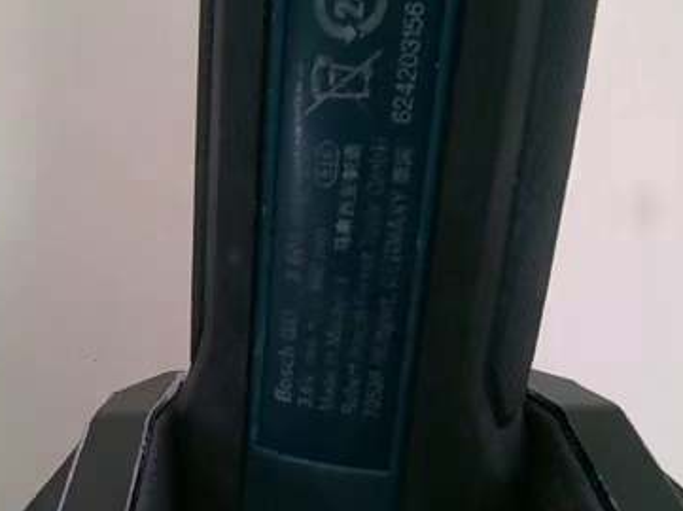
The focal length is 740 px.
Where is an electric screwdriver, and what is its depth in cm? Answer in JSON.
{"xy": [398, 23], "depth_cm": 5.9}
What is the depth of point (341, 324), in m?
0.065
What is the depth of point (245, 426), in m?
0.071
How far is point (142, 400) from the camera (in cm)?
8.3
